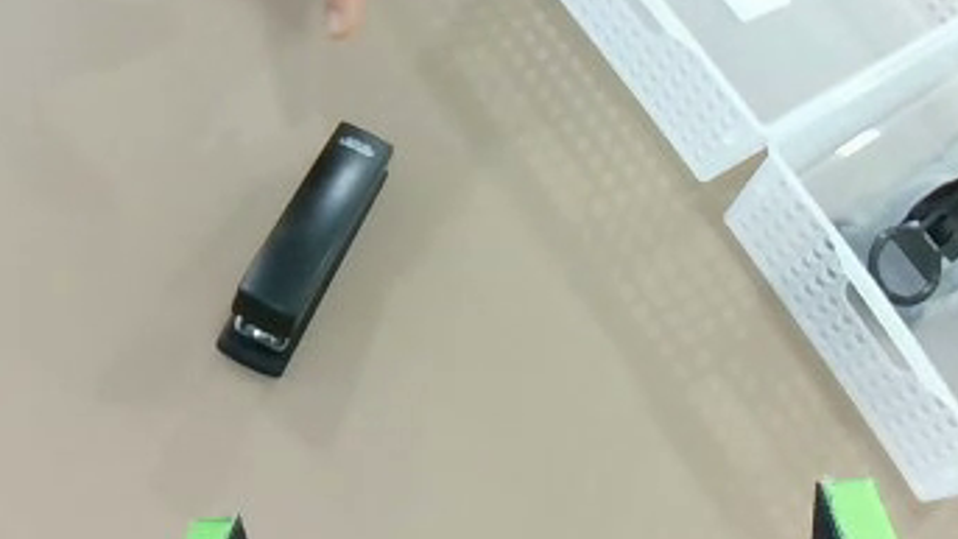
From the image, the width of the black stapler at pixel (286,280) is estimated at 0.031m.
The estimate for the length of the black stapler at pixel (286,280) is 0.119m.
